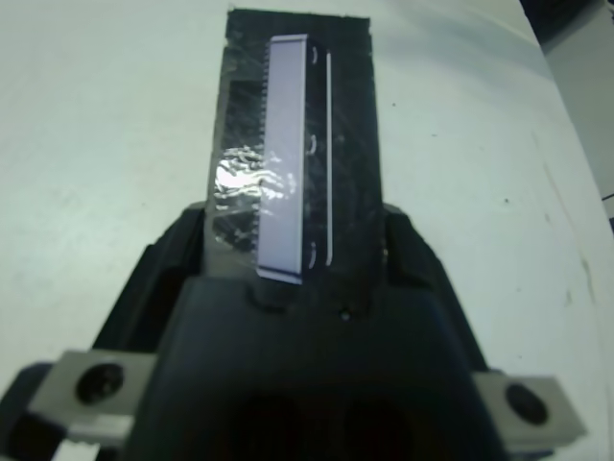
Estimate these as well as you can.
What's the distance from my viewpoint to the spot at [73, 323] in millimetres? Format: JSON
Answer:
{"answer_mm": 98}
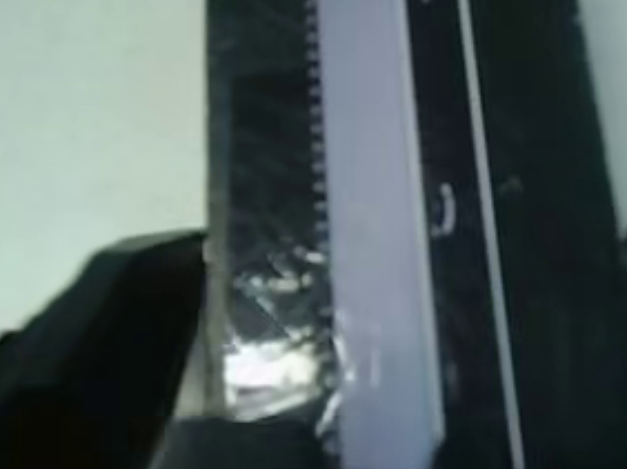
What's the distance from my viewpoint to the spot at [294, 225] in millimetres? Format: JSON
Answer:
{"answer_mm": 93}
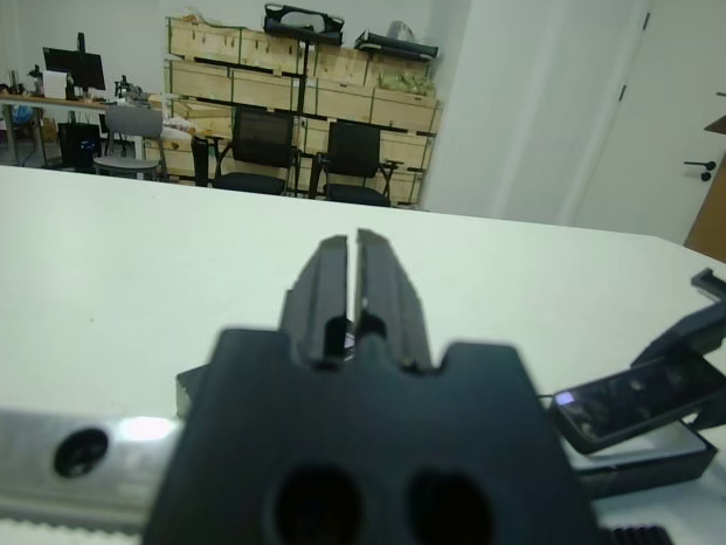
What's the distance from my viewpoint to the spot at [543, 216] in millimetres? Format: JSON
Answer:
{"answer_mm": 3323}
